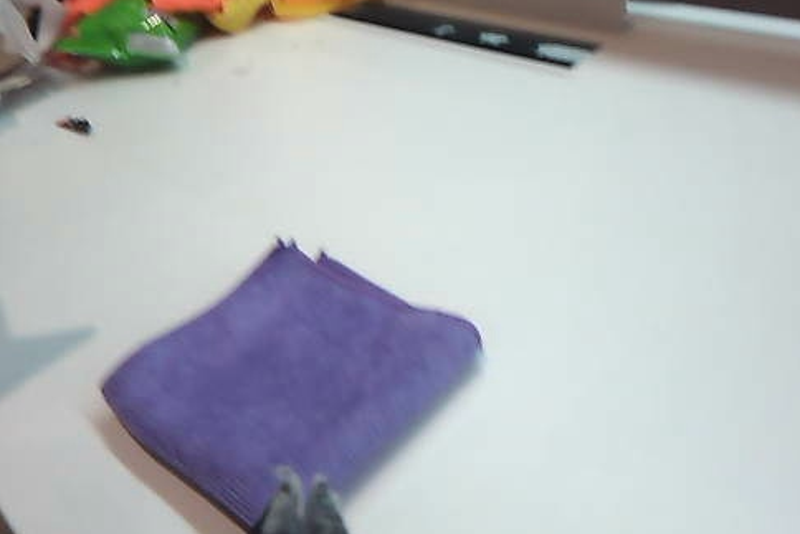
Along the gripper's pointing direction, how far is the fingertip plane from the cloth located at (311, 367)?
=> ~23.7 centimetres
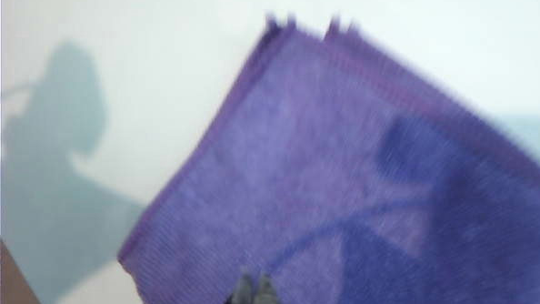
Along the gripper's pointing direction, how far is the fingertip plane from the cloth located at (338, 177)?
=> ~7.7 centimetres
